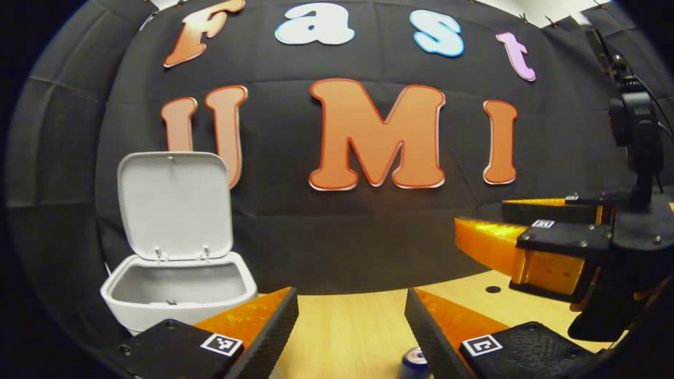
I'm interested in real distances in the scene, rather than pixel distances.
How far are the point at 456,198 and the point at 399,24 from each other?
27.23 inches

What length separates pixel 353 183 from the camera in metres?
0.616

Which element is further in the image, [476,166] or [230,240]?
[476,166]

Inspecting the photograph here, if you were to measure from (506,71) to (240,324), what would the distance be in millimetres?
982

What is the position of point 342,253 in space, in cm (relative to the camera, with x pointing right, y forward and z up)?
(1.3, 66.3, -21.4)

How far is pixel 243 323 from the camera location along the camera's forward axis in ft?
0.300

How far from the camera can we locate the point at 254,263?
65.6 centimetres

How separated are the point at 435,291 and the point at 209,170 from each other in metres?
0.756

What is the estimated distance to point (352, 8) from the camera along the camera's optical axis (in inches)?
22.33

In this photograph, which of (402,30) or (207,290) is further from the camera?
(402,30)

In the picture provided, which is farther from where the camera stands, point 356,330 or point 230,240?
point 356,330

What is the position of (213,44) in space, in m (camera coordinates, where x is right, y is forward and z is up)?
(-0.445, 0.571, 0.567)

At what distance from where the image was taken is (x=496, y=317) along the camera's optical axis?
0.423 meters

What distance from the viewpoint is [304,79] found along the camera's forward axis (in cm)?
58.3

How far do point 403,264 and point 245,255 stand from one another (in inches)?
19.53

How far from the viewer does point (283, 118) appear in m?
0.591

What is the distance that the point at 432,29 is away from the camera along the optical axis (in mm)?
568
